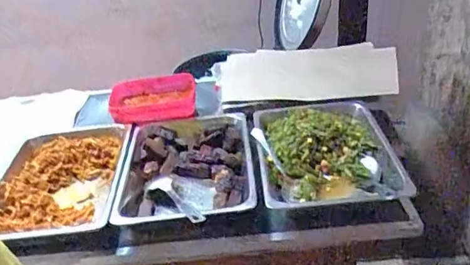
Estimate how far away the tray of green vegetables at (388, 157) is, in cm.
100.6
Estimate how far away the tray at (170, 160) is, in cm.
102.0
